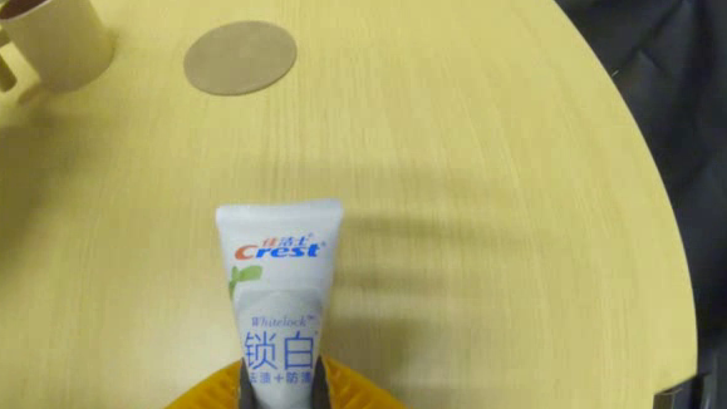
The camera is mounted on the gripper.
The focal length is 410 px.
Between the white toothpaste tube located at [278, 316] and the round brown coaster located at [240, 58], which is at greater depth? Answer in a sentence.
Of the white toothpaste tube located at [278, 316] and the round brown coaster located at [240, 58], the one sitting further away is the round brown coaster.

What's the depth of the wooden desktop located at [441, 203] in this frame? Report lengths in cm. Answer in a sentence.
The z-distance from the camera to the wooden desktop located at [441, 203] is 25.0 centimeters.

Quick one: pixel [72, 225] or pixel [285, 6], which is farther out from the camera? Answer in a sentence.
Comparing how far pixel [285, 6] and pixel [72, 225] are from the camera, the farther is pixel [285, 6].

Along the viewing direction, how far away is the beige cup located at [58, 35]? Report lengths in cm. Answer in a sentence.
The distance from the camera to the beige cup located at [58, 35] is 21.2 centimeters.

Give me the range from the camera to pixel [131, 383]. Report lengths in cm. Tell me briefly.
The depth of pixel [131, 383] is 18.3 centimeters.

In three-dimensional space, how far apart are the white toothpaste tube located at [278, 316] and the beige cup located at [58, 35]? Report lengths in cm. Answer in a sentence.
Measured in 3D, the distance from the white toothpaste tube located at [278, 316] to the beige cup located at [58, 35] is 28.5 centimeters.

